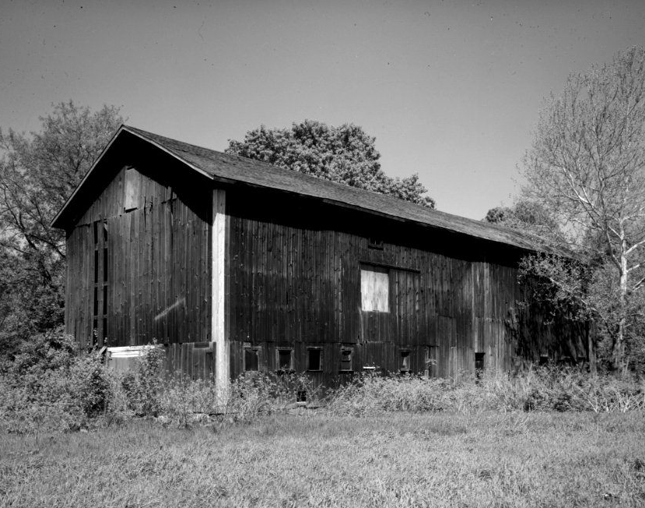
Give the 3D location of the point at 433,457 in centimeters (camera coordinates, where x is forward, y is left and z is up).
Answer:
(1006, -159, -291)

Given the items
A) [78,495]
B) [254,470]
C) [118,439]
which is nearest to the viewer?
[78,495]

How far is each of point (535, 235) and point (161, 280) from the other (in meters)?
16.5

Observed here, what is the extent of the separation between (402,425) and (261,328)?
19.4ft

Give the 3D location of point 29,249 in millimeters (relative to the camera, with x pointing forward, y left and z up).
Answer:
(34087, 14309, 210)

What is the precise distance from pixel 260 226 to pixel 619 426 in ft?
33.6

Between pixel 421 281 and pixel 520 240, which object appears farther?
pixel 520 240

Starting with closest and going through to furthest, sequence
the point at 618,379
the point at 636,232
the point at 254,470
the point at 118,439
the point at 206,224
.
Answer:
the point at 254,470, the point at 118,439, the point at 206,224, the point at 618,379, the point at 636,232

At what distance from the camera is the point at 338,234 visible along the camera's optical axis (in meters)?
21.6

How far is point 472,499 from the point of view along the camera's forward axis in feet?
24.5

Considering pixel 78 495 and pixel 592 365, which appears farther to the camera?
pixel 592 365

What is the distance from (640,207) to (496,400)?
11.9 meters

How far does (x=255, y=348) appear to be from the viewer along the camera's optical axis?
61.0 feet

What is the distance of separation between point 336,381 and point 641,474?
1218 centimetres

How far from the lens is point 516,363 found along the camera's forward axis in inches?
1108

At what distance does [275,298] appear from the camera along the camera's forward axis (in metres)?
19.4

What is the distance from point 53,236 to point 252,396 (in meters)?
22.3

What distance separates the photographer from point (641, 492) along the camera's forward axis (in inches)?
317

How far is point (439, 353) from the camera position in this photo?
24.5 m

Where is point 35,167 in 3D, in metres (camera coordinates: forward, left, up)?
(33.87, 13.88, 4.16)

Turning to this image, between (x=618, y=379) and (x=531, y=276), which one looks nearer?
(x=618, y=379)

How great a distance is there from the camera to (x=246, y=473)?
854cm

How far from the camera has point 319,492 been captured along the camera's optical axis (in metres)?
7.64
